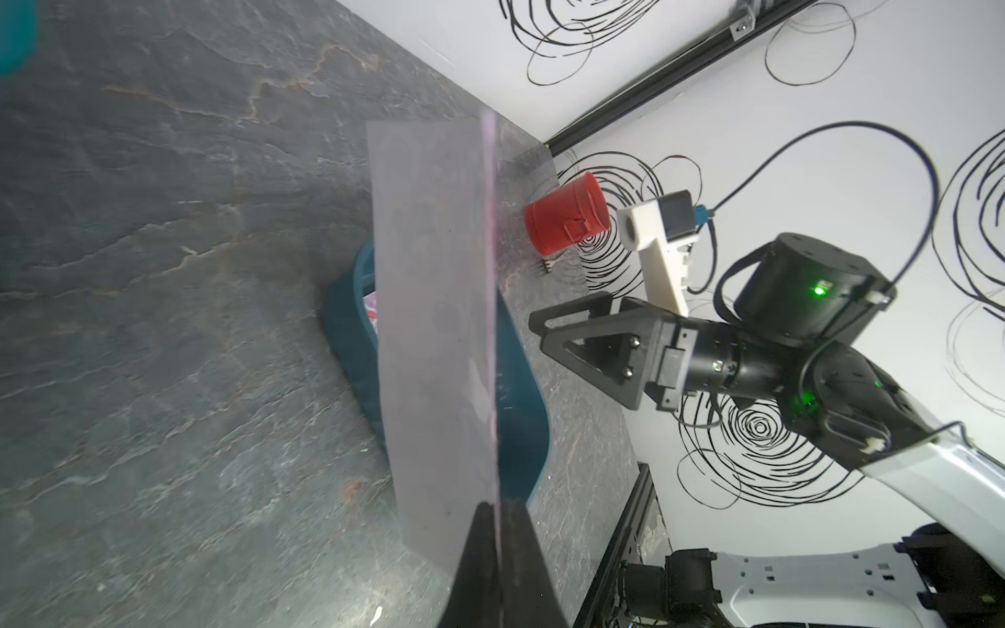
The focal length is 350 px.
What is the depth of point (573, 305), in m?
0.313
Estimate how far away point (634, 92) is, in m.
0.726
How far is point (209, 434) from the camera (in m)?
0.197
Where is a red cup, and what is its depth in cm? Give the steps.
Pixel: (567, 216)
Endpoints: (555, 190), (578, 243)
Span in pixels = sqrt((578 - 555)^2 + (243 - 190)^2) = 58 px
Real span: about 8.9 cm
Depth = focal length * real span / span in pixels = 350 * 8.9 / 58 = 53.7 cm
